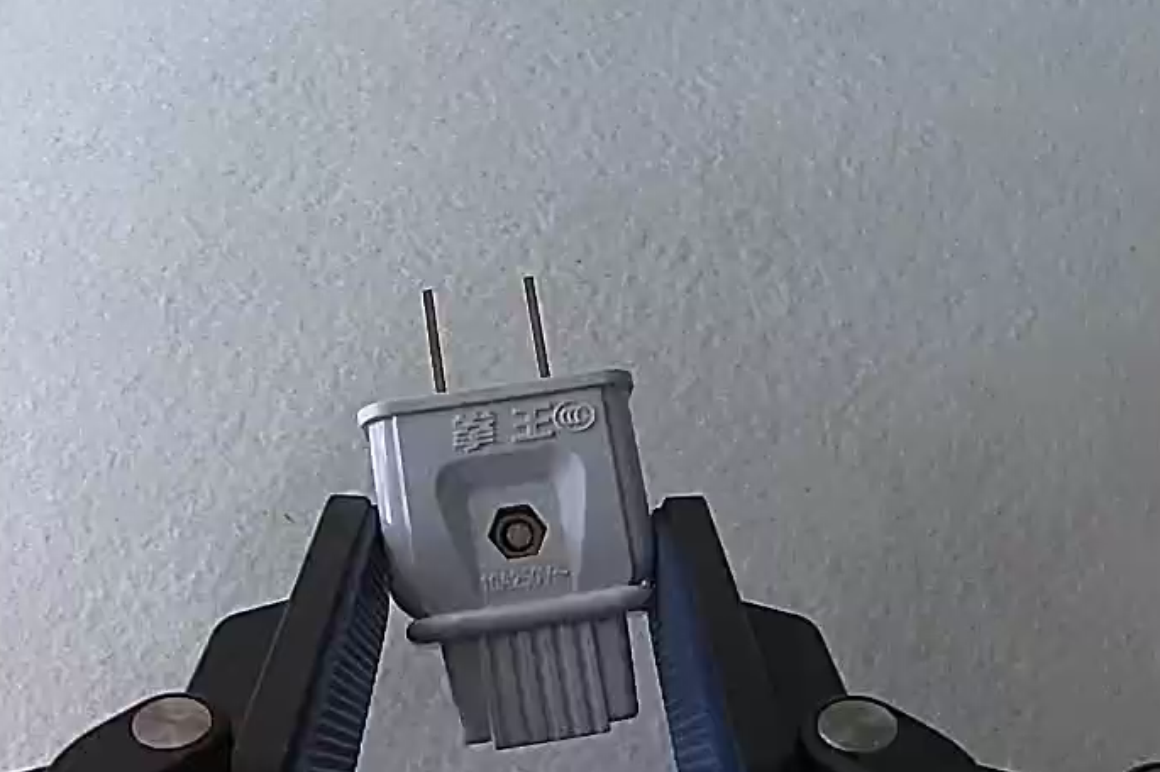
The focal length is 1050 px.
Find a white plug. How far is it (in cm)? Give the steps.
Location: (510, 495)
Edge pixels: (382, 530), (644, 495)
Span in pixels = √((644 - 382)² + (530 - 495)²) = 264 px
True span ≈ 2.9 cm
Distance = focal length · true span / span in pixels = 1050 · 2.9 / 264 = 11.5 cm
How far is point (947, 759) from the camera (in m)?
0.07
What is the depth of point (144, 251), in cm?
21.9
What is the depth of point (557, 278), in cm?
20.5
